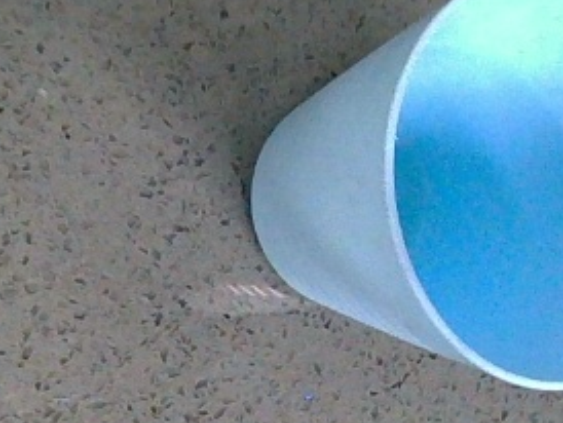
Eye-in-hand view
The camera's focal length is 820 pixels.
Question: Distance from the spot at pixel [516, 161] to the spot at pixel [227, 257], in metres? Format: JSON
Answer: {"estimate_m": 0.075}

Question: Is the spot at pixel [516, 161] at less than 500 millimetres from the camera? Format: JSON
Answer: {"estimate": true}

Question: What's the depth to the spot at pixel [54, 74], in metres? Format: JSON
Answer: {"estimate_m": 0.195}

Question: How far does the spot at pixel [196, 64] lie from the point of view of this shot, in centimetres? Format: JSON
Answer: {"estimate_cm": 21.2}

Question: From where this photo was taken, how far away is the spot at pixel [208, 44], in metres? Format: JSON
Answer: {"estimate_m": 0.214}

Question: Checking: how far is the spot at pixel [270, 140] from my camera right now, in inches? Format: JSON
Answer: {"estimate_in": 8.1}

